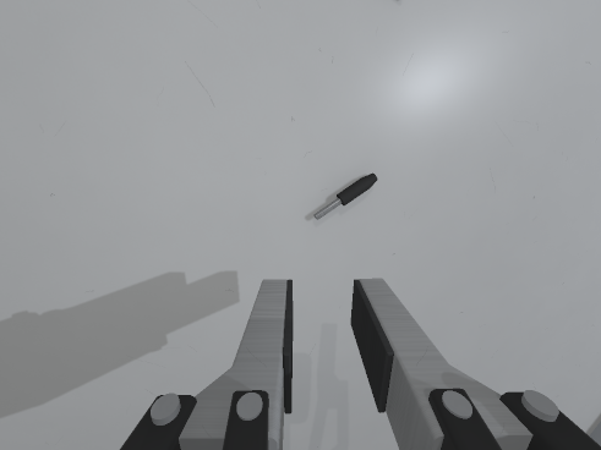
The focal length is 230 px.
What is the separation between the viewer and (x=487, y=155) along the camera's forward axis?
15.7 cm

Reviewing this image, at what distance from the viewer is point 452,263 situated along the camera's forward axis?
0.180m

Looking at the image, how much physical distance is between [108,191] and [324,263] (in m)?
0.124

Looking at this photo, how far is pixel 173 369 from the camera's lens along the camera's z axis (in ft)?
0.495

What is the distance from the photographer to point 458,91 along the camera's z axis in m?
0.138

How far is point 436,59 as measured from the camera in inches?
5.08

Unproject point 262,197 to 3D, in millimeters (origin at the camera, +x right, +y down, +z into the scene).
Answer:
(-21, -16, 130)

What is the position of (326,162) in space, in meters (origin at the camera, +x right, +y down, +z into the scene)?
(0.014, -0.036, 0.132)

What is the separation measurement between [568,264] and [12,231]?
393 mm

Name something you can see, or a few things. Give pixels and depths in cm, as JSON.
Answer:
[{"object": "plug", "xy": [349, 195], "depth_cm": 13.3}]

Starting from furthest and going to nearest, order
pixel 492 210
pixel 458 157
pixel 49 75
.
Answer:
pixel 492 210 > pixel 458 157 > pixel 49 75

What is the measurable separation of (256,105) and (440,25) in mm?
107

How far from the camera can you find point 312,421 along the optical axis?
0.653 feet

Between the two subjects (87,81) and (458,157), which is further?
(458,157)

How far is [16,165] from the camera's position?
0.100m

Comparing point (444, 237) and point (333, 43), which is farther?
point (444, 237)

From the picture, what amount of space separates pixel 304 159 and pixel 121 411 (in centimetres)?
19.9

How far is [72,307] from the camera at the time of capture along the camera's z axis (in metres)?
0.124
